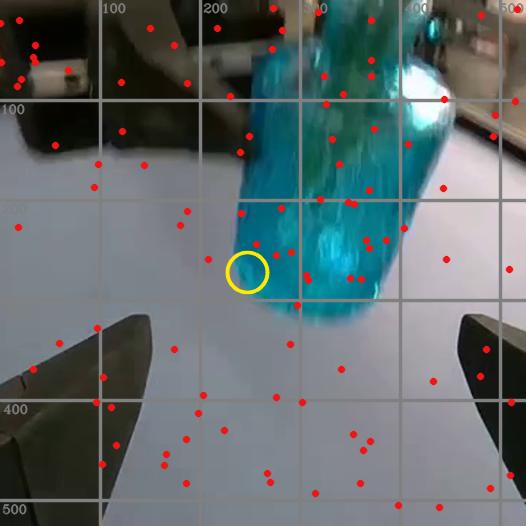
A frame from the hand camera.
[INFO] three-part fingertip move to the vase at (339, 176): 0.9 cm to the right, then 2.9 cm up, then 4.4 cm forward
